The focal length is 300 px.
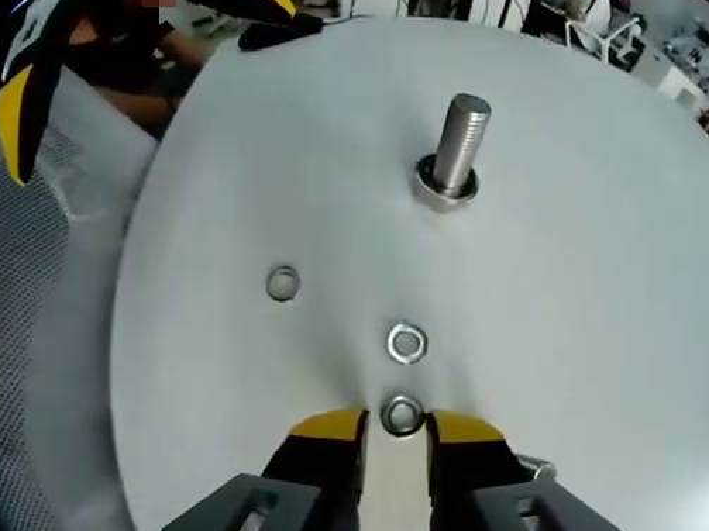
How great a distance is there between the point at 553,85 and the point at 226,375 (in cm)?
40.9

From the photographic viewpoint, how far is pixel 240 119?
213 millimetres

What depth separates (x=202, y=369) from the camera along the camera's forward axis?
0.13m

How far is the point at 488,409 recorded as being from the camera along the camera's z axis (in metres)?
0.12

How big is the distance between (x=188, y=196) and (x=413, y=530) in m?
0.23

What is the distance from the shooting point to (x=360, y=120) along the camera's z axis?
0.662 ft

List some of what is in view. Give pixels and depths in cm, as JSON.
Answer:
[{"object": "table", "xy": [598, 362], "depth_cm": 11.7}, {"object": "washer", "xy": [401, 416], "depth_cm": 11.7}]

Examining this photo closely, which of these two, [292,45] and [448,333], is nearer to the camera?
[448,333]

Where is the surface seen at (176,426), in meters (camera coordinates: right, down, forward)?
(-0.093, 0.079, 0.117)

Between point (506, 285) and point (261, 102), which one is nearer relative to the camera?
point (506, 285)

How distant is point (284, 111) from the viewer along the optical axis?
0.21 metres

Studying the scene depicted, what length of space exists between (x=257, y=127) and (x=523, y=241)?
20.4 cm

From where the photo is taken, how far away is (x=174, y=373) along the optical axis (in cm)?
12.9

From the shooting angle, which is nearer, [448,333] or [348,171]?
[448,333]

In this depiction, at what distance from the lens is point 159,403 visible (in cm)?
12.2

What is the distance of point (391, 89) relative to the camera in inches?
8.71

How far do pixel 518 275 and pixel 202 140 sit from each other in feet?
0.81

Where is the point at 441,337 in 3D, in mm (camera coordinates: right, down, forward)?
(40, 33, 131)
